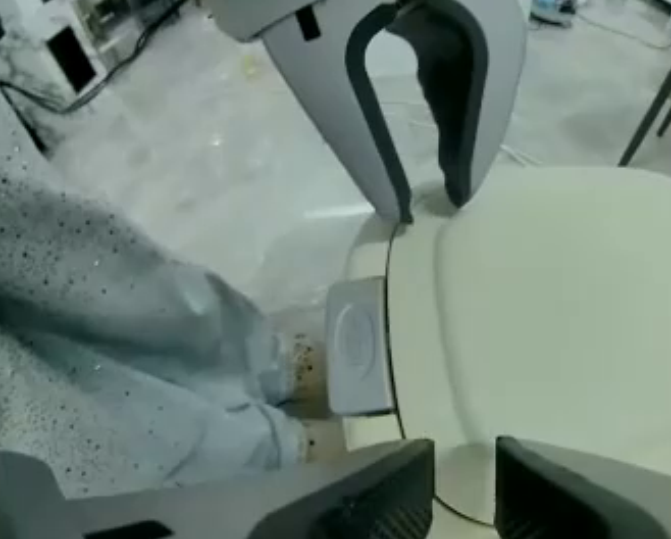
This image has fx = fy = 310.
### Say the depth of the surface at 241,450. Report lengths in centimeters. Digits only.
40.0

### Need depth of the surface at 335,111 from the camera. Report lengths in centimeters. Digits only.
12.1

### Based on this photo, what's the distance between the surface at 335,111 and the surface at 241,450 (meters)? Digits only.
0.428

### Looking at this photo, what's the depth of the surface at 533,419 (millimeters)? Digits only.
103

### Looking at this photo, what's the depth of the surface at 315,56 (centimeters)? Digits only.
10.8

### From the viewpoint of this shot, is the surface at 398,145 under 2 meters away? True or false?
True.

